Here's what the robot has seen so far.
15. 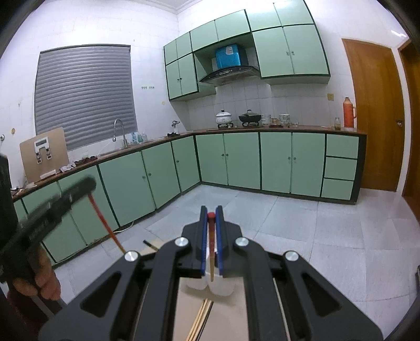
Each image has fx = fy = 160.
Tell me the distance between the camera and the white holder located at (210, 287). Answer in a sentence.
The white holder located at (210, 287) is at a depth of 34 cm.
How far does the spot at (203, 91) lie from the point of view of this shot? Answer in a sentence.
The z-distance from the camera to the spot at (203, 91) is 211 cm.
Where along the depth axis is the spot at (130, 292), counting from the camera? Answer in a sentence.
The spot at (130, 292) lies at roughly 5 cm from the camera.
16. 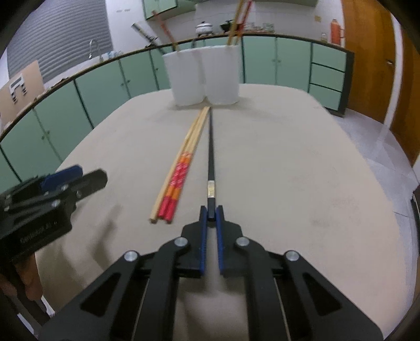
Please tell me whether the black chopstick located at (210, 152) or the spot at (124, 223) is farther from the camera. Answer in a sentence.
Of the black chopstick located at (210, 152) and the spot at (124, 223), the one farther from the camera is the black chopstick located at (210, 152).
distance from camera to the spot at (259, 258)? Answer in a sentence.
The spot at (259, 258) has a depth from the camera of 6 cm.
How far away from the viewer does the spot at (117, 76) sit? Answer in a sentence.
The distance between the camera and the spot at (117, 76) comes out to 114 cm.
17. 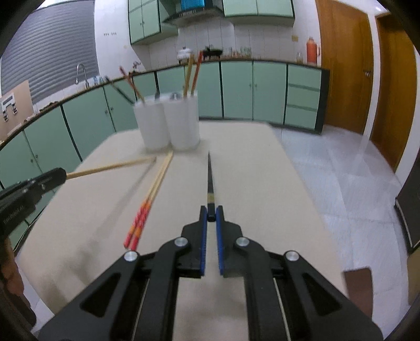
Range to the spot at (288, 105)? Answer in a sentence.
The distance from the camera to the spot at (288, 105) is 147 cm.
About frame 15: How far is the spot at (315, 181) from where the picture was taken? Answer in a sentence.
The spot at (315, 181) appears at a camera distance of 143 cm.
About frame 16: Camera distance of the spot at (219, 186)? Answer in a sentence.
The spot at (219, 186) has a depth from the camera of 16 cm.
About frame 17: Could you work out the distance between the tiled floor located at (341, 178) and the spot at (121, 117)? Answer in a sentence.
The straight-line distance between the tiled floor located at (341, 178) and the spot at (121, 117) is 216 cm.
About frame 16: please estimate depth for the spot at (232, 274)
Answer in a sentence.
The spot at (232, 274) appears at a camera distance of 7 cm.
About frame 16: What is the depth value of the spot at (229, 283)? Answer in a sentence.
Seen from the camera, the spot at (229, 283) lies at a depth of 9 cm.
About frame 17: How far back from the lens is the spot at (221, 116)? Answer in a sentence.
Measured from the camera, the spot at (221, 116) is 188 cm away.
